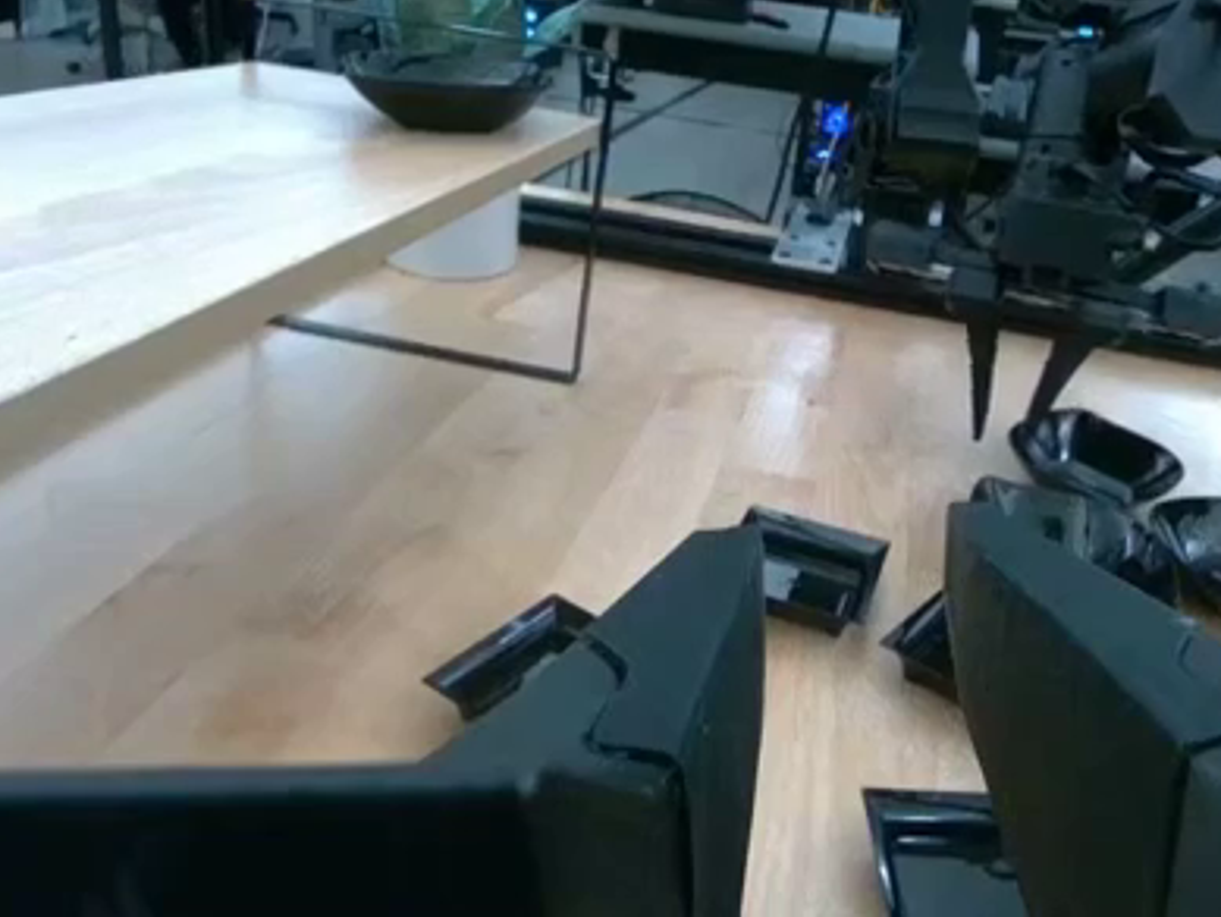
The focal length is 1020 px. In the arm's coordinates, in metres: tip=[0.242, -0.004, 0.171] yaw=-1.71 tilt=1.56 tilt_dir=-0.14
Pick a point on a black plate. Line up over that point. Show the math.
Black plate: at (1087, 456)
Spot straight below the gripper: below the picture
Error right in the picture ≈ 0.181 m
Error up in the picture ≈ 0.365 m
Picture right, in the arm's axes = (cos(yaw), sin(yaw)) = (cos(-1.71), sin(-1.71)) = (-0.139, -0.990)
Picture up, in the arm's axes = (-sin(yaw), cos(yaw)) = (0.990, -0.139)
Move = error right * picture right + error up * picture up = 0.181 * (-0.139, -0.990) + 0.365 * (0.990, -0.139) = (0.336, -0.230) m
New position = tip + move = (0.242, -0.004) + (0.336, -0.230) = (0.578, -0.234) m
Distance to move = sqrt(0.336^2 + (-0.230)^2) = 0.407 m
Lined up before moving (within 0.02 m)? 0.407 >= 0.02, so no
